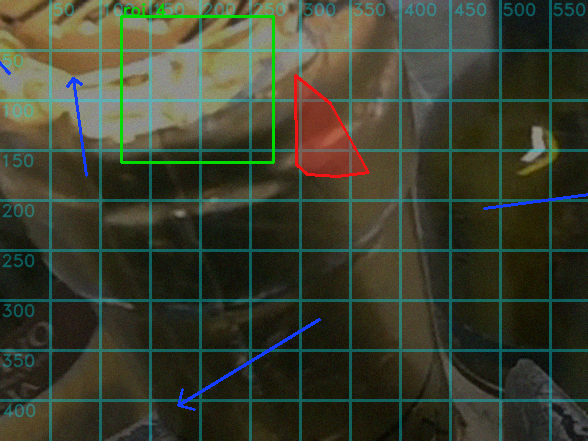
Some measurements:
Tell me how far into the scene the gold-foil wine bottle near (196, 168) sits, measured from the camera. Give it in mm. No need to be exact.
Approximately 54 mm
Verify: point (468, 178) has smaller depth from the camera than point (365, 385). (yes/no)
No
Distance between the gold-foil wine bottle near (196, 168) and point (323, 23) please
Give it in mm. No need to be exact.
Approximately 13 mm
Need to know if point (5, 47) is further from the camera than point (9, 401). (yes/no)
No
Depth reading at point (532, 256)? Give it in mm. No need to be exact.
Approximately 215 mm
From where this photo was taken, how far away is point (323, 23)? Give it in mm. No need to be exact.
Approximately 57 mm
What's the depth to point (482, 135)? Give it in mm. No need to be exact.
Approximately 214 mm
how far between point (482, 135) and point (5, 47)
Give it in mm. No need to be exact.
Approximately 170 mm
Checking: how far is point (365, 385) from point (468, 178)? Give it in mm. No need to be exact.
Approximately 149 mm
